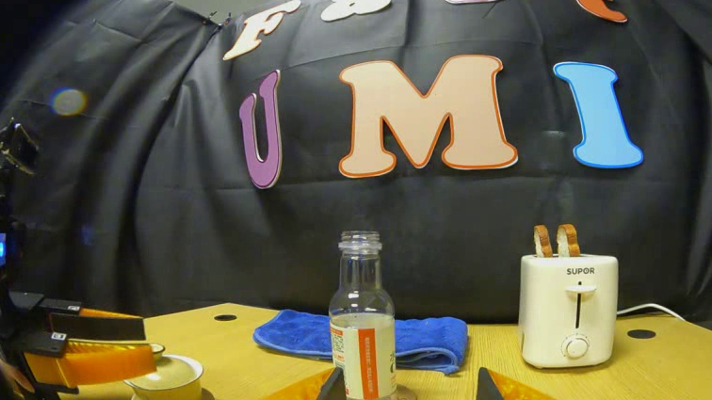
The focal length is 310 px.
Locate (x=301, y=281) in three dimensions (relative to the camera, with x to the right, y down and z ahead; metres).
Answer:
(-0.139, 0.221, 0.708)

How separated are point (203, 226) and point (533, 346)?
3.163ft

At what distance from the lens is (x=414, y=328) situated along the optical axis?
1.441 feet

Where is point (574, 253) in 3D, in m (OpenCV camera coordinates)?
(0.303, 0.077, 0.333)

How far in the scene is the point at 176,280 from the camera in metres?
0.94

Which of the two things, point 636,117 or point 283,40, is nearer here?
point 636,117

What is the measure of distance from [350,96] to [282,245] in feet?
1.45

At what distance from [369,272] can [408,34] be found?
68.9 centimetres

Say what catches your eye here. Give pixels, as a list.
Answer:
- wooden counter (693,388)
- water bottle (363,327)

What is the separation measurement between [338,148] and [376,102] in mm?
146

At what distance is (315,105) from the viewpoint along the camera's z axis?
734mm

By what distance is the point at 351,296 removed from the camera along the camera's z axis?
0.25 meters

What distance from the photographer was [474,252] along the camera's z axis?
21.04 inches

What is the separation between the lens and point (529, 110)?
1.674ft

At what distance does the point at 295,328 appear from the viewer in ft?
1.58

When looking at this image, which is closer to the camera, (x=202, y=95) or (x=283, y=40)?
(x=283, y=40)

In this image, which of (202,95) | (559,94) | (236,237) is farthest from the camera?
(202,95)

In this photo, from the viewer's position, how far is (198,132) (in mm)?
1010
